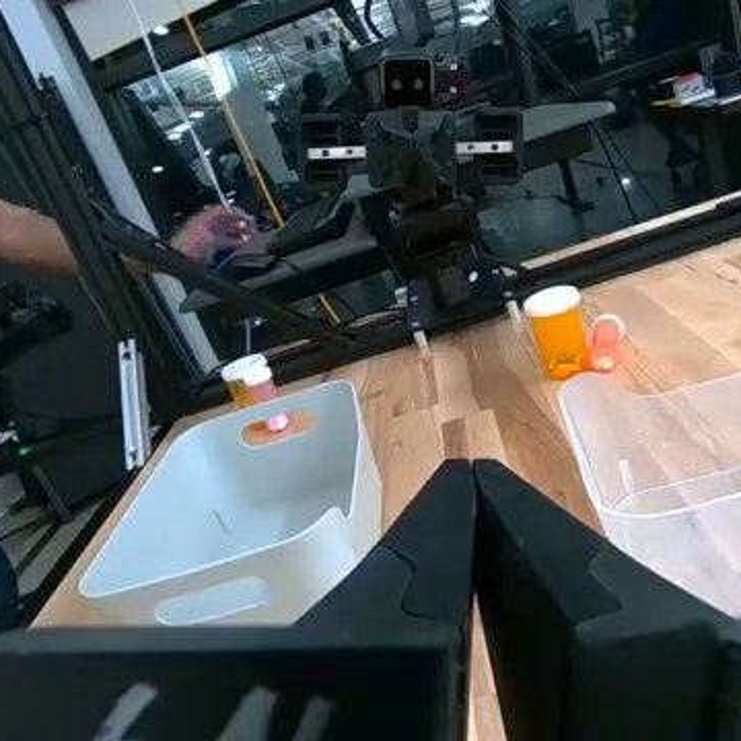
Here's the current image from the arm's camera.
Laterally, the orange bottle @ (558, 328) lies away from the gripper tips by 10.2 cm right.
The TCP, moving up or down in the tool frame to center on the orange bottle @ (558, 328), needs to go 10.4 cm down.
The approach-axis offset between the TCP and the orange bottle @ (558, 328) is 42.0 cm.
